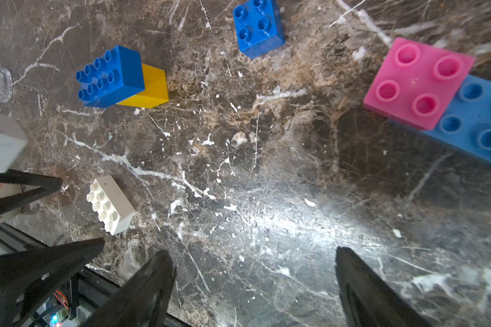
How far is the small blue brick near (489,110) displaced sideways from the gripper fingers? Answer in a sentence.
The lateral shift required before the jaws line up with the small blue brick near (489,110) is 11.2 centimeters right.

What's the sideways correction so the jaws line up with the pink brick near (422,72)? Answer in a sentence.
With respect to the gripper tips, the lateral displacement of the pink brick near (422,72) is 7.6 centimeters right.

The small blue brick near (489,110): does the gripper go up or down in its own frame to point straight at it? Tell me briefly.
It's up in the gripper's frame.

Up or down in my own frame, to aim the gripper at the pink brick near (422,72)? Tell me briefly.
It's up.

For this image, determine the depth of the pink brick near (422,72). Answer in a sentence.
The pink brick near (422,72) appears at a camera distance of 9.3 centimeters.

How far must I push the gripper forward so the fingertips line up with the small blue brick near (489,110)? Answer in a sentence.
For the fingertips to be even with the small blue brick near (489,110), the arm must advance 3.2 centimeters.

